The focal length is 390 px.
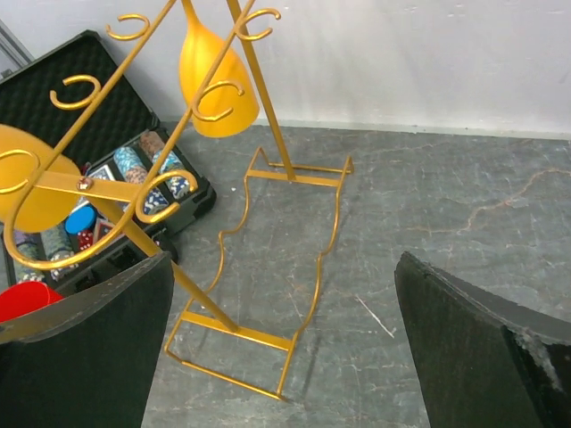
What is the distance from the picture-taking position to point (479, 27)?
1.600 feet

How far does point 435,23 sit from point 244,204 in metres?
0.37

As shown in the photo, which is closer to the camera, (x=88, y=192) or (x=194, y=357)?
(x=88, y=192)

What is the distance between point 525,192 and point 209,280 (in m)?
0.46

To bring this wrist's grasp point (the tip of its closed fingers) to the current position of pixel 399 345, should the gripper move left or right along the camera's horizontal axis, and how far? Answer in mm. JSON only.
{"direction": "right", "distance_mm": 133}

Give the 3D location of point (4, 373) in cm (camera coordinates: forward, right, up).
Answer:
(6.0, -4.4, -2.5)

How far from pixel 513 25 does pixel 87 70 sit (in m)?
0.68

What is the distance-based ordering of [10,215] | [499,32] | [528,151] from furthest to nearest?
[528,151] → [499,32] → [10,215]

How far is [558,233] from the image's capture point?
0.47m

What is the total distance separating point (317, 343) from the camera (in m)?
0.47

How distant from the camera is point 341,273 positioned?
516mm

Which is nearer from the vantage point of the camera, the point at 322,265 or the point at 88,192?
the point at 88,192

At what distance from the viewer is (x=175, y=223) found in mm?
587

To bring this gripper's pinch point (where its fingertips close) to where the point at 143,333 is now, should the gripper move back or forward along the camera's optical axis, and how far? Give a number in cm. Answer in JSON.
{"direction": "back", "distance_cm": 3.3}

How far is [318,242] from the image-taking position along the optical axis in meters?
0.55

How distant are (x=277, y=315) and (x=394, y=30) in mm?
417

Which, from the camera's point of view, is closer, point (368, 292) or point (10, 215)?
point (10, 215)

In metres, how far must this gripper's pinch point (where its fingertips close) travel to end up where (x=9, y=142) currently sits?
0.29

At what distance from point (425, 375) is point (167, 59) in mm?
724

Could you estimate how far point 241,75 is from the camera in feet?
1.39

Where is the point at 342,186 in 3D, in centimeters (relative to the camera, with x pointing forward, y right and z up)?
(59.4, 8.8, 4.2)

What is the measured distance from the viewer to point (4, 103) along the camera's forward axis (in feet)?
2.20

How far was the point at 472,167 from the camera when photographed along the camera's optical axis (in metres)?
0.56

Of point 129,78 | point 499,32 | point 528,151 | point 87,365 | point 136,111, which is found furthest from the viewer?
point 129,78

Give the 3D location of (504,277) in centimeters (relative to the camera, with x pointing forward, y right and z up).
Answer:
(45.9, 26.4, -7.7)

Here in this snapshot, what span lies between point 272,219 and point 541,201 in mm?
369

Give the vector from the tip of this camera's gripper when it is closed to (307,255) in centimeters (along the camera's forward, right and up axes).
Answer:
(39.3, 3.2, -4.1)
